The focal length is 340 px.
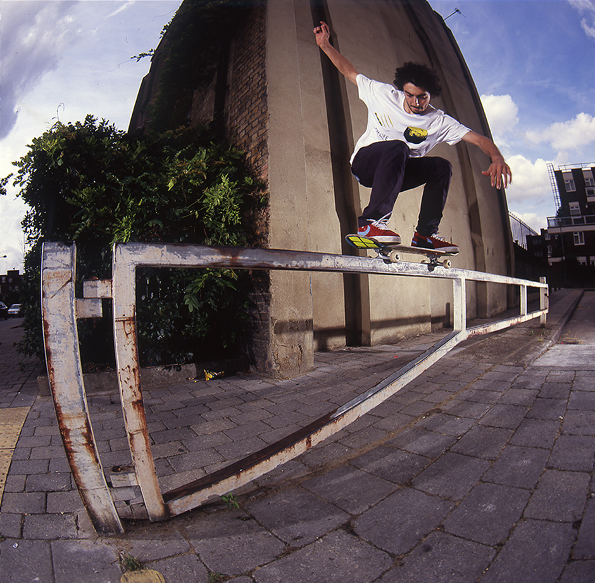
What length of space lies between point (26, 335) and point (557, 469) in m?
5.58

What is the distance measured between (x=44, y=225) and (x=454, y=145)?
8086 mm

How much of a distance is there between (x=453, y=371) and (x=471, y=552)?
2.74 m

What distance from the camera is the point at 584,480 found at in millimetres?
1580

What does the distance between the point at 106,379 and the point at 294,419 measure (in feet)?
7.29

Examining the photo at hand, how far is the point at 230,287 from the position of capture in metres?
4.09

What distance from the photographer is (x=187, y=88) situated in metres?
6.73

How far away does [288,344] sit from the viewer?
4.20m

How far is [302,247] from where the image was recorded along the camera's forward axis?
4355 mm

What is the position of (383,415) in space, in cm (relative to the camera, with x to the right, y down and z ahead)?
(67, 96, 264)

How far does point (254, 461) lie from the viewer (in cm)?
132

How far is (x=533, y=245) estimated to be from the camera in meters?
14.1

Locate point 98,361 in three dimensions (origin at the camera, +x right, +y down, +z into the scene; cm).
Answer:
(-239, 84, 409)

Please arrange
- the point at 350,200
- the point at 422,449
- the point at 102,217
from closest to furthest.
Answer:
the point at 422,449, the point at 102,217, the point at 350,200

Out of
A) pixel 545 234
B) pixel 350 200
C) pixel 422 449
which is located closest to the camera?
pixel 422 449

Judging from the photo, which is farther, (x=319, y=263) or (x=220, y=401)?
(x=220, y=401)

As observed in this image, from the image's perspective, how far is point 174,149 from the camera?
443 centimetres

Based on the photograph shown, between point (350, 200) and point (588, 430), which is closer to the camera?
point (588, 430)

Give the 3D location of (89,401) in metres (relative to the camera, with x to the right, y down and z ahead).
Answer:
(-2.01, 1.06, 3.30)

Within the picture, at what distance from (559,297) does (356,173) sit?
13.3 m

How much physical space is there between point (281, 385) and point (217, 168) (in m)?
2.84

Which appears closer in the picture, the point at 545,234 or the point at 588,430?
the point at 588,430

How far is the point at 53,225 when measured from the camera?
4090 mm
